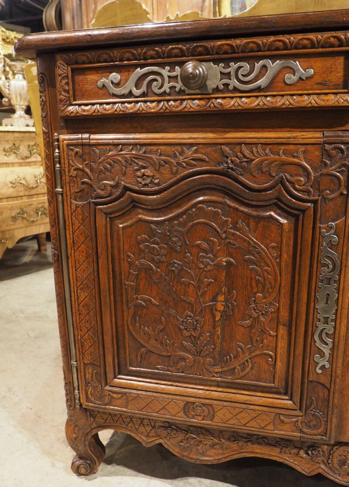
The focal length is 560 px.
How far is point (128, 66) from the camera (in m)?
1.119
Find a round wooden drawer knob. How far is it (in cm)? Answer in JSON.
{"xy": [193, 75], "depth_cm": 107.7}
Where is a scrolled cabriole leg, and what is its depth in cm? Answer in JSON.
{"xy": [83, 443], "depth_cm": 134.0}
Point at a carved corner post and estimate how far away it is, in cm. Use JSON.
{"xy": [64, 311], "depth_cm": 128.0}
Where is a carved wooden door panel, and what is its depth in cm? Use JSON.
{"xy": [198, 276], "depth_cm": 118.8}
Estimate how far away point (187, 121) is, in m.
1.131
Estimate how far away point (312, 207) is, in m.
1.105
